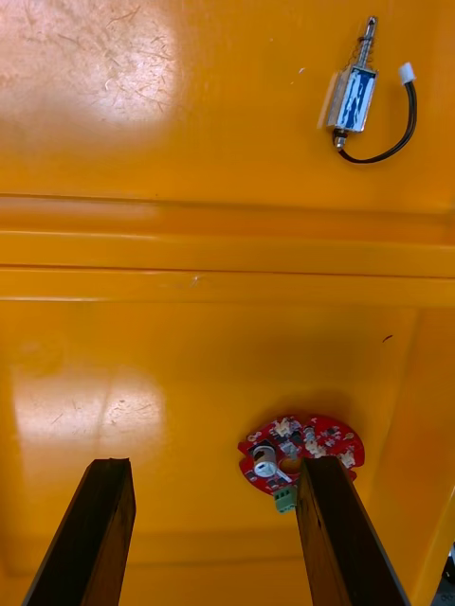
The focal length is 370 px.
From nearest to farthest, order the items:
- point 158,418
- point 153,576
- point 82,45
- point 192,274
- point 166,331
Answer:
point 192,274, point 82,45, point 166,331, point 158,418, point 153,576

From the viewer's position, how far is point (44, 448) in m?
0.265

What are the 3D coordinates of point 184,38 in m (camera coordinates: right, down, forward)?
(-0.017, -0.127, 0.183)

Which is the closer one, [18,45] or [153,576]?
[18,45]

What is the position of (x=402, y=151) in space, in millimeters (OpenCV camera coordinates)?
(105, -81, 210)

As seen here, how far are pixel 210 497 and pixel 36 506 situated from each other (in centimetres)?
13.5

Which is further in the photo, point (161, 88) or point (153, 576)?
point (153, 576)

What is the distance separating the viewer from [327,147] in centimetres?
20.7

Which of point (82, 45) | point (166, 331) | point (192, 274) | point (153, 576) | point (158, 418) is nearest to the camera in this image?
point (192, 274)

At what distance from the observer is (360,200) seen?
21.8 centimetres

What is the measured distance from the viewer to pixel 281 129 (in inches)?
7.93

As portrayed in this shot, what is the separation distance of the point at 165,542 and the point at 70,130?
12.52 inches

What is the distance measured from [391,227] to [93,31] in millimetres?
190

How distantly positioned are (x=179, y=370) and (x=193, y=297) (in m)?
0.102

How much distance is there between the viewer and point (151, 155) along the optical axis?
201 mm

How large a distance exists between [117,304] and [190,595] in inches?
10.64

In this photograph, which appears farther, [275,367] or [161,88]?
[275,367]

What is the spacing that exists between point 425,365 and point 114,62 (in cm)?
25.9

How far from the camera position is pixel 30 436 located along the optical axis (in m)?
0.261

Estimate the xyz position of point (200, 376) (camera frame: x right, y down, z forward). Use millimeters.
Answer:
(-12, 56, 253)

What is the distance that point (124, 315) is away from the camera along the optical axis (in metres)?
0.233

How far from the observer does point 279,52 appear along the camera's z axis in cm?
18.8

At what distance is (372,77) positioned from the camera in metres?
0.184
